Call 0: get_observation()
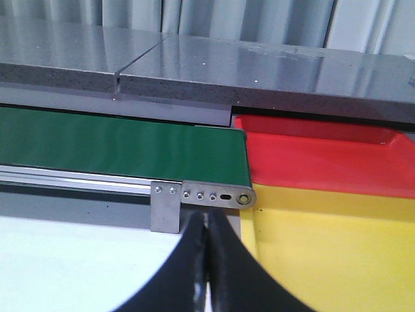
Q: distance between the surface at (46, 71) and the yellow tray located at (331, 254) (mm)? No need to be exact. ~565 mm
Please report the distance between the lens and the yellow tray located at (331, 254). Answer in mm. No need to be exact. ~354 mm
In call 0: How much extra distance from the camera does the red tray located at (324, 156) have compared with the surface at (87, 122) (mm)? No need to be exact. ~109 mm
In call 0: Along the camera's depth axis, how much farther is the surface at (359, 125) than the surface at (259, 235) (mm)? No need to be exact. ~247 mm
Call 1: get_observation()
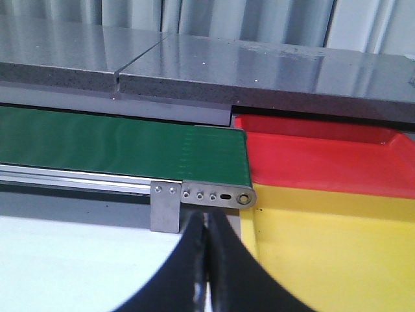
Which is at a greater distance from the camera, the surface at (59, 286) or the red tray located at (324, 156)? the red tray located at (324, 156)
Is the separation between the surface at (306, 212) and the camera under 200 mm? nope
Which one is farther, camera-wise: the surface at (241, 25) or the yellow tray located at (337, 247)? the surface at (241, 25)
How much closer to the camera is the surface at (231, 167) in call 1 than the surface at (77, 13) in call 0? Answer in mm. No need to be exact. 819 mm
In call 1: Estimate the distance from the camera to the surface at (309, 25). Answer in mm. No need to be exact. ~1174 mm
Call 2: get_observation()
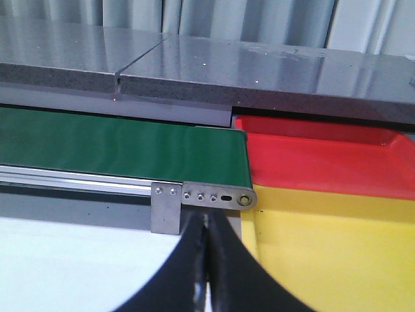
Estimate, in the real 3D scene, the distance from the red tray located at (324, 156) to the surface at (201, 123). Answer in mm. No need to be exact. ~242 mm
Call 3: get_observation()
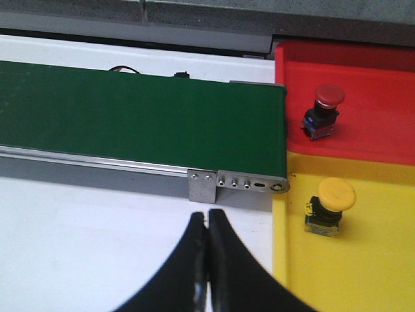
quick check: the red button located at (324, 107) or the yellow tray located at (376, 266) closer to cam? the yellow tray
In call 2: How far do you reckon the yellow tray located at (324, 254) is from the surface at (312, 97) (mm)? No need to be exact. ~320 mm
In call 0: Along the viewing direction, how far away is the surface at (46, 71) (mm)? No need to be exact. ~603 mm
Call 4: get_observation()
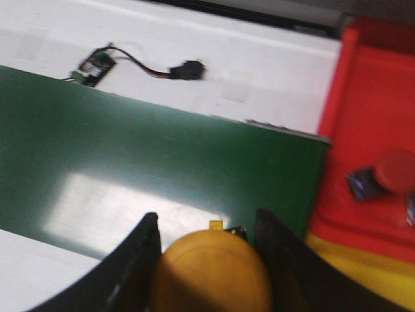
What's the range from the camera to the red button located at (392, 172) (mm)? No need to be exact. ~256 mm
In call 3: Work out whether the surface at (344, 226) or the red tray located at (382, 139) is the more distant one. the red tray located at (382, 139)
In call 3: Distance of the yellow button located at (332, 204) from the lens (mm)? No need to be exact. ~322 mm
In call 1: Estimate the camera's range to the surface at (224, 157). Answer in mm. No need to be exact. ~395 mm
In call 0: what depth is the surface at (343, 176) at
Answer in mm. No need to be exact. ~511 mm
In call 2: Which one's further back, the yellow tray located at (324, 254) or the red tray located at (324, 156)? the red tray
